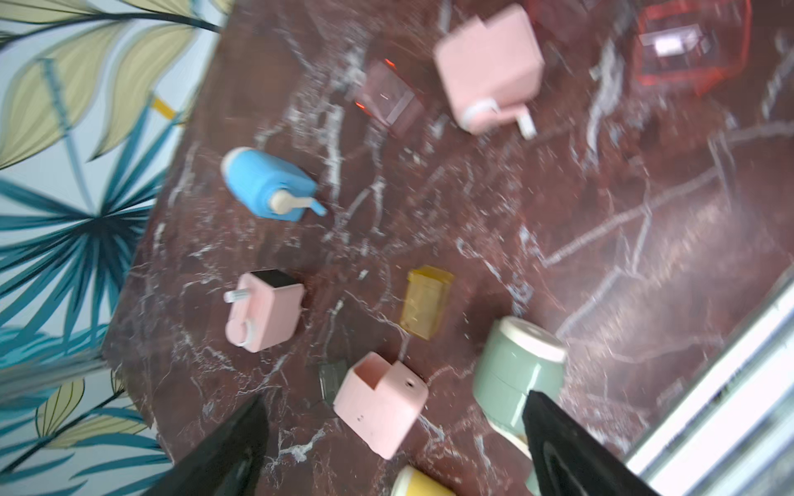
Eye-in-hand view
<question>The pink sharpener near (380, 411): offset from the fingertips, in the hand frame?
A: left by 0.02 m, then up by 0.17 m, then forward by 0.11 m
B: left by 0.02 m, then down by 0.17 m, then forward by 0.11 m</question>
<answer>B</answer>
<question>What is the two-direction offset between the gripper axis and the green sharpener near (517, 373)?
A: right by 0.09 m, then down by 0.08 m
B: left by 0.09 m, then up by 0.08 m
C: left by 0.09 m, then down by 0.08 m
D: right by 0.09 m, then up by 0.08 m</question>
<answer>A</answer>
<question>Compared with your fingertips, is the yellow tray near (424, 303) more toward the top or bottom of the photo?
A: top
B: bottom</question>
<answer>A</answer>
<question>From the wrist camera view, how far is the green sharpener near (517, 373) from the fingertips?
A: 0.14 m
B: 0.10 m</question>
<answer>A</answer>
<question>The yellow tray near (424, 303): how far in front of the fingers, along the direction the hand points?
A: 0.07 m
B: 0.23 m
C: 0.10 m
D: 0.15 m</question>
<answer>D</answer>
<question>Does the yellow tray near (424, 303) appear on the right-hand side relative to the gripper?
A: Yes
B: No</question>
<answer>A</answer>
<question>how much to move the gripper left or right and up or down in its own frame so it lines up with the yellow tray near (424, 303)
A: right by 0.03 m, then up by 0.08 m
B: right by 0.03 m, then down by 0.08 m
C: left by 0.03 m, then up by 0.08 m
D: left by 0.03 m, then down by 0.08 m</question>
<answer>B</answer>
